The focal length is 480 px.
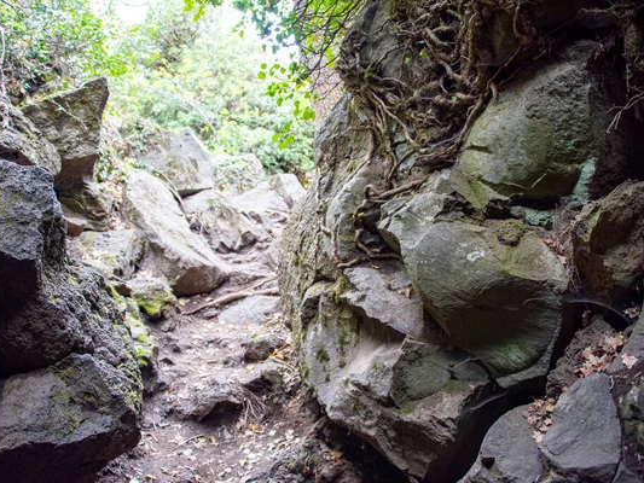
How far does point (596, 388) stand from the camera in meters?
2.53

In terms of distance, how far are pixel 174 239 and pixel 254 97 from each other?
30.7 ft

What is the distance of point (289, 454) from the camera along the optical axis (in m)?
4.29

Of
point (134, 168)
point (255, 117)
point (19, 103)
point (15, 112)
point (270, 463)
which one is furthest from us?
point (255, 117)

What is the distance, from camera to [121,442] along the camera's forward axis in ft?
10.7

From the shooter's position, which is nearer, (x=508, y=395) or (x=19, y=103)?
(x=508, y=395)

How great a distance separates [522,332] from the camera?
10.4 feet

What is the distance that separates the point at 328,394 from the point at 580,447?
2.27 m

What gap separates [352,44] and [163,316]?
166 inches

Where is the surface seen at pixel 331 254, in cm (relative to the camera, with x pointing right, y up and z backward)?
(9, -12, -464)

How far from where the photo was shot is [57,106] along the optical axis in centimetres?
665

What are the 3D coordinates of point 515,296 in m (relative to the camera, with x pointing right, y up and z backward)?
(1.23, -0.35, -3.08)

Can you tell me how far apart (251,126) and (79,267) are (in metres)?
12.4

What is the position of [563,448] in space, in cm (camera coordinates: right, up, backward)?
(123, -105, -246)

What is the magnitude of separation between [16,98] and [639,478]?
7971mm

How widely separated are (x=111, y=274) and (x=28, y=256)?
3312mm

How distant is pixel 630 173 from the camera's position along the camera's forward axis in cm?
305

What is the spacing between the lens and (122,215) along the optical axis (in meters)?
7.81

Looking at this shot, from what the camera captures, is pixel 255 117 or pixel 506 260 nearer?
pixel 506 260

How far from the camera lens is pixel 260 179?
13672 mm

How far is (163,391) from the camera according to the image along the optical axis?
5182 mm

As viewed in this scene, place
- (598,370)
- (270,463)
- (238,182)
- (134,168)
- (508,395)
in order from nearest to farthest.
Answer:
(598,370), (508,395), (270,463), (134,168), (238,182)

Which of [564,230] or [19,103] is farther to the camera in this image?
[19,103]
